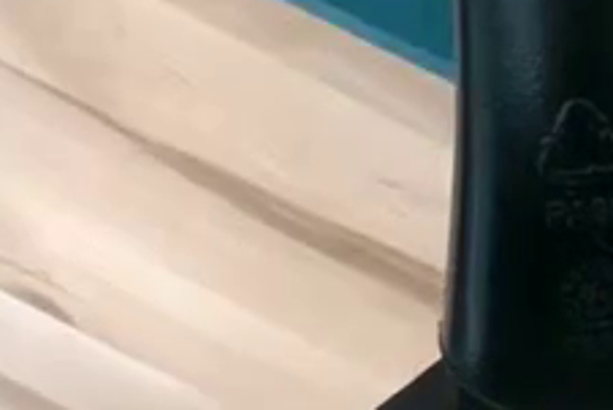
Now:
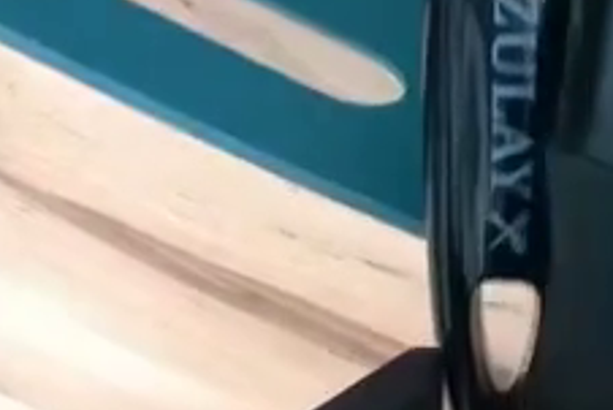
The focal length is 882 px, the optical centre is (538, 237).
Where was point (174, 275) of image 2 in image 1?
[273, 224]
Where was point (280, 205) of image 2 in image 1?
[382, 153]
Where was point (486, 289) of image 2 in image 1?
moved
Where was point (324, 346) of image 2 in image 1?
[420, 300]
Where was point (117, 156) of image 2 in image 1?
[224, 103]
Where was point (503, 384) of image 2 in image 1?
moved
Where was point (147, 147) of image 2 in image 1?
[253, 95]
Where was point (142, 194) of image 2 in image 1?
[246, 141]
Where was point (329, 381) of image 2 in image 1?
[421, 334]
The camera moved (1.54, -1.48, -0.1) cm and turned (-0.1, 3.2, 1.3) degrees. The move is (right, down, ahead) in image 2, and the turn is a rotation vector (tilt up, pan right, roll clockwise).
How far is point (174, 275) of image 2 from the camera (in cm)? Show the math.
Same point in image 1: (273, 224)
Lens distortion: small
With the camera's turn undone = (273, 224) rotated by (0.1, -3.2, -1.3) degrees = (218, 229)
Shift in y = 229 − 275 = -46 px
Pixels from centre = 229 − 237 = -8 px
Depth = (focal length × move down − pixels from centre × move ahead) ÷ shift = (882 × (-1.48) − (-8) × (-0.1)) ÷ (-46) = (-1305.36 − 0.8) ÷ (-46) = -1306.16 ÷ (-46) = 28.4 cm
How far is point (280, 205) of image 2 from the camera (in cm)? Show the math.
Same point in image 1: (382, 153)
Lens distortion: small
With the camera's turn undone = (382, 153) rotated by (0.1, -3.2, -1.3) degrees = (329, 155)
Shift in y = 155 − 205 = -50 px
Pixels from centre = 155 − 237 = -82 px
Depth = (focal length × move down − pixels from centre × move ahead) ÷ shift = (882 × (-1.48) − (-82) × (-0.1)) ÷ (-50) = (-1305.36 − 8.2) ÷ (-50) = -1313.56 ÷ (-50) = 26.3 cm
